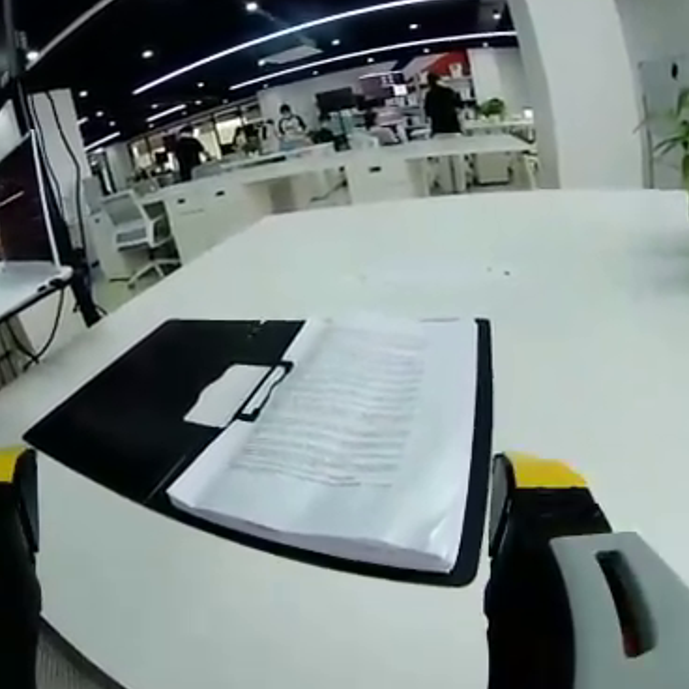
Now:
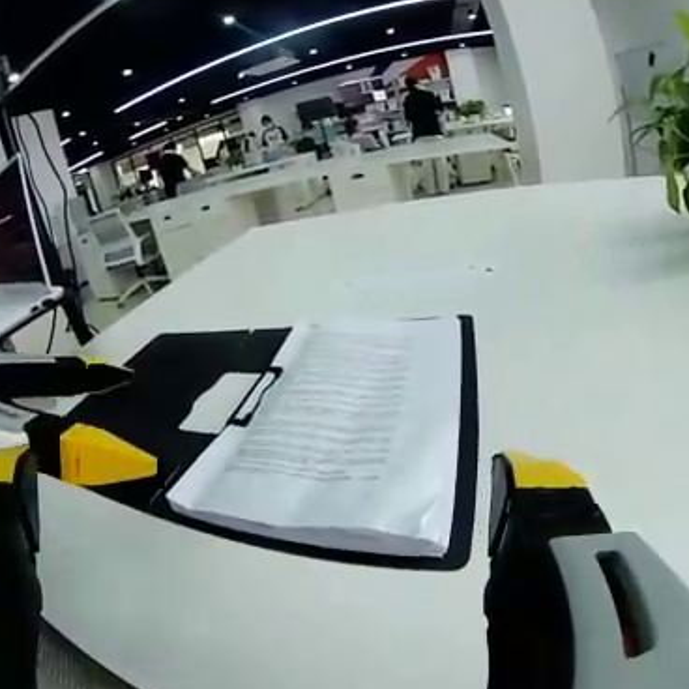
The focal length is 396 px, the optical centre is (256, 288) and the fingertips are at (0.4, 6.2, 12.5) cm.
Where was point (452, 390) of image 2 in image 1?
[467, 395]
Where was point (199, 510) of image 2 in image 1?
[201, 508]
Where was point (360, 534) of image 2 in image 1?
[368, 545]
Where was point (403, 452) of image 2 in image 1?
[415, 458]
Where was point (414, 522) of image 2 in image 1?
[423, 536]
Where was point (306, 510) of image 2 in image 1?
[313, 515]
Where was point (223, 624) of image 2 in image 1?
[221, 629]
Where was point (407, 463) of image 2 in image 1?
[418, 470]
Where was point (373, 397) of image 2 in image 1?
[387, 400]
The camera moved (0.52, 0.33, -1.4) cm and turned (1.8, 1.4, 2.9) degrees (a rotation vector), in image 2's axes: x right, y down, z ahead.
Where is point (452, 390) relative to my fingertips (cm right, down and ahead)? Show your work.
In image 1: (467, 395)
Lens distortion: too large to triangulate
Depth by eye ≈ 31.2 cm
Right of the camera ≈ 17.3 cm
Down from the camera ≈ 9.0 cm
Offset = (right, down, depth) - fingertips = (17.3, 9.0, 31.2) - (0.4, 6.2, 12.5) = (16.9, 2.8, 18.7) cm
Would closing now pinch that exact spot? no
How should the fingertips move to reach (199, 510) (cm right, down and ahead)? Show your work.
In image 1: (201, 508)
Lens distortion: large, but it has little effect on this depth
Without the rotation = (201, 508) rotated by (-1.8, -1.4, -2.9) degrees = (202, 528)
Shift in y = 528 - 510 = 18 px
Pixels from centre = 528 - 288 = 240 px
Depth = (focal length * move down - pixels from centre * move ahead) / shift = (396 * 0.33 - 240 * (-1.4)) / 18 = (130.68 - (-336)) / 18 = 466.68 / 18 = 25.9 cm
Right of the camera ≈ -4.2 cm
Down from the camera ≈ 16.5 cm
Offset = (right, down, depth) - fingertips = (-4.2, 16.5, 25.9) - (0.4, 6.2, 12.5) = (-4.6, 10.3, 13.4) cm
Would closing now pinch that exact spot? no
